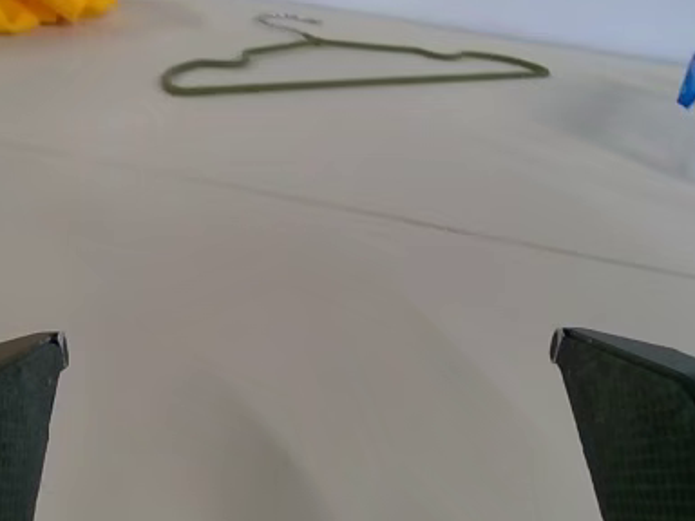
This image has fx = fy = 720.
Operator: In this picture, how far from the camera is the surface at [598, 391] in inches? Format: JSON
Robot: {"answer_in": 3.8}
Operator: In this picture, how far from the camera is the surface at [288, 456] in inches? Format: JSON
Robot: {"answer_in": 6.7}
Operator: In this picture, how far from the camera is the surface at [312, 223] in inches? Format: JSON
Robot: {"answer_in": 11.5}
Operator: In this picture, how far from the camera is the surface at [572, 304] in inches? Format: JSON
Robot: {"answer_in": 10.1}
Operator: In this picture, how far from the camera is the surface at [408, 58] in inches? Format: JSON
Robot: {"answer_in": 21.5}
